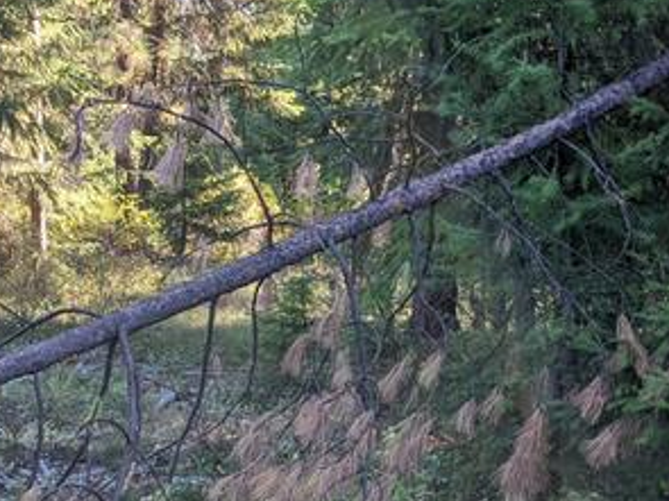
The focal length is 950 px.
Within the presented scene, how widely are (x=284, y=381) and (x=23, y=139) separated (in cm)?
873

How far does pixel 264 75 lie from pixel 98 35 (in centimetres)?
732

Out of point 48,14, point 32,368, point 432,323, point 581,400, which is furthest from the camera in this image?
point 48,14

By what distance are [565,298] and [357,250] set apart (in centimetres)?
121

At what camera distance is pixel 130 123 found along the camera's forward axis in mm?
3585

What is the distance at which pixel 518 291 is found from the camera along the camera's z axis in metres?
6.16

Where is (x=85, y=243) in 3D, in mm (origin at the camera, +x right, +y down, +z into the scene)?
(-4538, -114, 17466)

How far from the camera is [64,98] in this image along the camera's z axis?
1414 centimetres

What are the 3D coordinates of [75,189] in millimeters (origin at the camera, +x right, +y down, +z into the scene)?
(-4115, -968, 15306)

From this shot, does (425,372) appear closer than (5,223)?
Yes

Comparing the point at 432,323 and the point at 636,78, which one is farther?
the point at 432,323

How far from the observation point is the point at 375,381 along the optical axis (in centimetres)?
407

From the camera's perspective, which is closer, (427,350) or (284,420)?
(284,420)

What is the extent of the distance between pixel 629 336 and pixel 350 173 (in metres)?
2.43

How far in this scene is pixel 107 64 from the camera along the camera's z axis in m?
15.9

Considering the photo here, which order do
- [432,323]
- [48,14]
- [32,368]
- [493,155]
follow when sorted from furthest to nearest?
[48,14], [432,323], [493,155], [32,368]

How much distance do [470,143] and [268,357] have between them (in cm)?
398

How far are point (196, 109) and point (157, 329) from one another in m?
9.11

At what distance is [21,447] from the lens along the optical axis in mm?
7369

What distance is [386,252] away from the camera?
6.47 m

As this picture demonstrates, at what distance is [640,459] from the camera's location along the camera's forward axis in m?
6.00

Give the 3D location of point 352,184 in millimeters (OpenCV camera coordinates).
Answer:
(142, -493, 7172)

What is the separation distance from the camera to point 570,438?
233 inches
